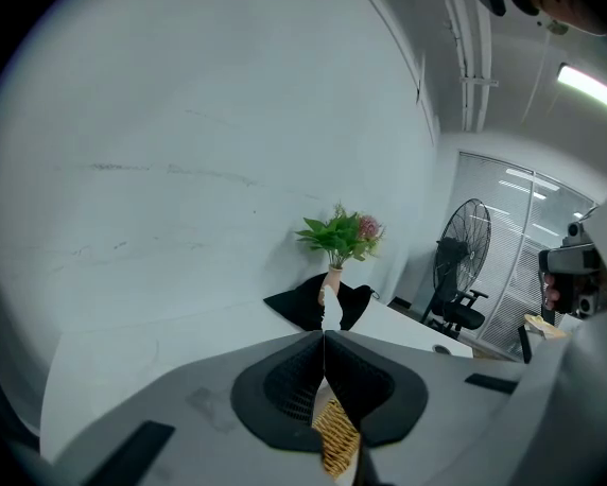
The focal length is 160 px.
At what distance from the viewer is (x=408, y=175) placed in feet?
3.29

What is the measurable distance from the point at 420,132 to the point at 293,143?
4.473ft

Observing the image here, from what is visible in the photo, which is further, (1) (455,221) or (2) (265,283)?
(1) (455,221)

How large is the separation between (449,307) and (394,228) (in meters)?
1.07

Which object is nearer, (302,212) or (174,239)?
(174,239)

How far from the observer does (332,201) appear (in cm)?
53.6

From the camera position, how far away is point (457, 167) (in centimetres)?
153.9

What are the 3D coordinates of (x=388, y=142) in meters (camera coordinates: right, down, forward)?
(0.429, -0.528, 0.690)

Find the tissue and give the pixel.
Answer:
(329, 306)

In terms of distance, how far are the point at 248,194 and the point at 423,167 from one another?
5.783 feet

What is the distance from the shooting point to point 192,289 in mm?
312

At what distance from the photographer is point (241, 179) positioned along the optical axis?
32.5 centimetres

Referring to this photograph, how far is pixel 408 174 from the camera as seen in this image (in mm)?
997

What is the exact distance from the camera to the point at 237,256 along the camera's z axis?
14.53 inches

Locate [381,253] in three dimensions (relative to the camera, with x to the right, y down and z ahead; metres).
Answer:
(0.543, 0.067, 1.037)

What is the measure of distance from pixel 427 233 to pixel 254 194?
229.8 cm

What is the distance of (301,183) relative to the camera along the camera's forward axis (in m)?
0.43

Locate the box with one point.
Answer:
[337, 439]

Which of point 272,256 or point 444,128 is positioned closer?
point 272,256
